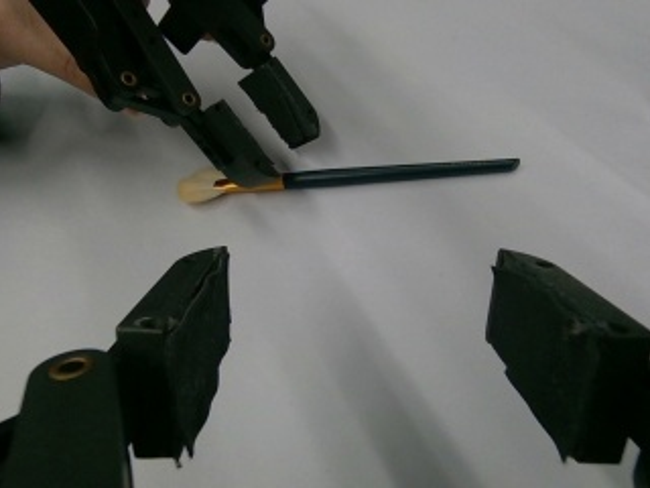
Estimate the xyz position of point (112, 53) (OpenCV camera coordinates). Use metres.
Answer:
(-0.077, -0.069, 0.158)

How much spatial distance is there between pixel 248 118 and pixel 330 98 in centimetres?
4.7

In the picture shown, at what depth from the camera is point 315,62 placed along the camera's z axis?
10.52 inches

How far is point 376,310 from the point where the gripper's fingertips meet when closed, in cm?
6.3

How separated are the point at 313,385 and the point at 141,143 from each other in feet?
0.576

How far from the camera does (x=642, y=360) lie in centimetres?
6.6

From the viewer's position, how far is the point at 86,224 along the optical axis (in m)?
0.223

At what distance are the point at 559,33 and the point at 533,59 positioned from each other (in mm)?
28

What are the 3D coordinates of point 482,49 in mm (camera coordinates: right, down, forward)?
(88, -109, 249)

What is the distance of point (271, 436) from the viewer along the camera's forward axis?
0.152 metres

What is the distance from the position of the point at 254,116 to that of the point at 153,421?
20.5 cm

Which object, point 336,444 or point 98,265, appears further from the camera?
point 98,265

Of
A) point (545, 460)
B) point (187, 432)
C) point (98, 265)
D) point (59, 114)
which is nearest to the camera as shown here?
point (187, 432)

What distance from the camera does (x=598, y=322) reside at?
0.228ft

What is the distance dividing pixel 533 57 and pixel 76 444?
0.265 meters

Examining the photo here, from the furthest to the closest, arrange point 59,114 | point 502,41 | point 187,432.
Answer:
point 59,114
point 502,41
point 187,432

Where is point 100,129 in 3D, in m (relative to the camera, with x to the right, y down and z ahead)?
(-0.137, -0.070, 0.265)

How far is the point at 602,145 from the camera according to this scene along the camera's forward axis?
0.199 metres

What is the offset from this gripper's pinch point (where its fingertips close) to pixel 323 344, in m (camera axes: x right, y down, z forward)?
(-0.007, 0.030, 0.055)

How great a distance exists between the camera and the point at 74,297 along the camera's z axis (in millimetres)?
198

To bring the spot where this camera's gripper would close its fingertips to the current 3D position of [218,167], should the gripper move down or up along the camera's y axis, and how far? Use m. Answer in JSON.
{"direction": "up", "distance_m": 0.041}

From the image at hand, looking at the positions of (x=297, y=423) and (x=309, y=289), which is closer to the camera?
(x=297, y=423)

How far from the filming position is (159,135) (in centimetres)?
25.2

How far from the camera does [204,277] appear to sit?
0.086m

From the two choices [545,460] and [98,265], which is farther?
[98,265]

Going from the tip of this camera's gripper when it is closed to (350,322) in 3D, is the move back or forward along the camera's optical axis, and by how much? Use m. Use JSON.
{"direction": "forward", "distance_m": 0.058}
